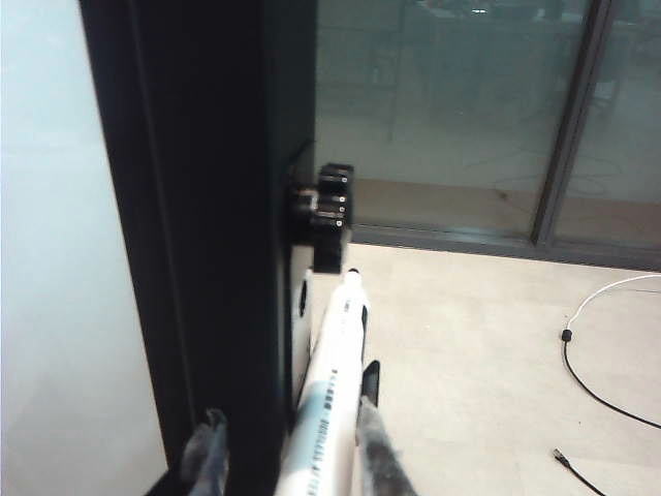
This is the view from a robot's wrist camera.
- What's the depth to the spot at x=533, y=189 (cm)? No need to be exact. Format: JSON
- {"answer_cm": 177}
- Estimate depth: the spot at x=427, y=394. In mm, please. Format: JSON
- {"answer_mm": 1249}
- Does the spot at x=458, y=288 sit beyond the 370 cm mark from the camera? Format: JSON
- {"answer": false}
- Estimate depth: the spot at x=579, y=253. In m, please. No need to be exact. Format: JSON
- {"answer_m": 1.86}
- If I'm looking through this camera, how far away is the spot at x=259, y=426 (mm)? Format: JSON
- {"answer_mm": 106}
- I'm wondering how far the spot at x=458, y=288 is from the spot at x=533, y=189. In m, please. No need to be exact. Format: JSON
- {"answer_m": 0.48}
